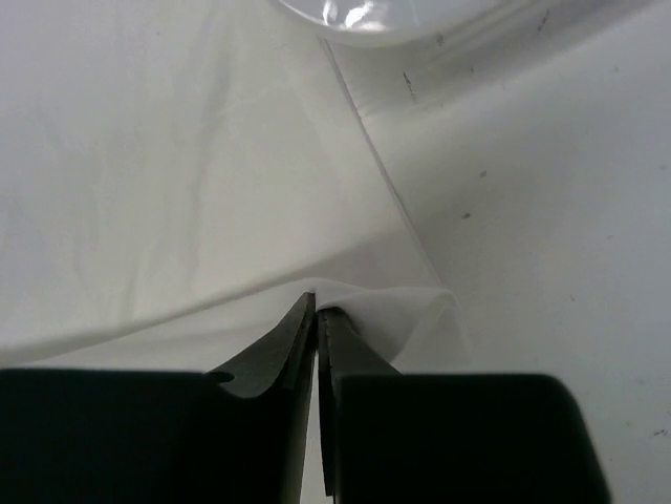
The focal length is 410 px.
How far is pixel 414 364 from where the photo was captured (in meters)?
0.23

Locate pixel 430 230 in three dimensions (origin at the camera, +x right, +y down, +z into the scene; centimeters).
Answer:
(4.9, -1.4, 21.2)

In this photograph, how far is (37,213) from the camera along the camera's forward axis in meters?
0.22

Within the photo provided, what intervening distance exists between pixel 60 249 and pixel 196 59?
131mm

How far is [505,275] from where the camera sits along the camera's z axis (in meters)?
0.22

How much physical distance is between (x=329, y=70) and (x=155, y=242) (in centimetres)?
12.8

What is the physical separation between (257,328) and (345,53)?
15.1 centimetres

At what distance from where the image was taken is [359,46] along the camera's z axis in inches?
7.50

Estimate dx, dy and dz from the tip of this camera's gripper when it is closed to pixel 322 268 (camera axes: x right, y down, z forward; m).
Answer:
(-0.001, -0.011, 0.072)

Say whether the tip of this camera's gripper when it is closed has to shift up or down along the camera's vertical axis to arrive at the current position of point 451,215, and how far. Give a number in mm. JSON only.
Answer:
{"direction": "up", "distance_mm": 38}

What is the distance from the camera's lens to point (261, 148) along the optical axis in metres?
0.21

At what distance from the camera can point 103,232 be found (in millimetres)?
225

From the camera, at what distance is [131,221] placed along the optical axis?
0.727ft

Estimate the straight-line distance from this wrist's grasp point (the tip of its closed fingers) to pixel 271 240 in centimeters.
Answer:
7.9

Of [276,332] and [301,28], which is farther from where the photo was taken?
[301,28]

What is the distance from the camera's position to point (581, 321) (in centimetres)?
22.0

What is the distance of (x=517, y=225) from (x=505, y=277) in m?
0.03

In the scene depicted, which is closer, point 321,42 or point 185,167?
point 321,42

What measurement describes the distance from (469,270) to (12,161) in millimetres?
251

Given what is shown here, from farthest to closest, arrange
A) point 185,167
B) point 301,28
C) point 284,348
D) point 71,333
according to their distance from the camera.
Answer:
1. point 71,333
2. point 185,167
3. point 301,28
4. point 284,348

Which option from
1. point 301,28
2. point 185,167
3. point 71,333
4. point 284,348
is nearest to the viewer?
point 284,348

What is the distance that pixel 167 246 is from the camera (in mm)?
224

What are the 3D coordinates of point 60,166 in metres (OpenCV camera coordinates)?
(-0.147, -0.049, 0.216)

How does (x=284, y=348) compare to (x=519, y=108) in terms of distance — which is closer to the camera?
(x=284, y=348)

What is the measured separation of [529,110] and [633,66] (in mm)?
48

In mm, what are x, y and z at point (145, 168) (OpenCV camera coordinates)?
(-100, -47, 213)

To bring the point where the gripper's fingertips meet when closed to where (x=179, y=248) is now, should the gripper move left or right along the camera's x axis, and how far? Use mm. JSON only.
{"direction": "left", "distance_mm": 79}
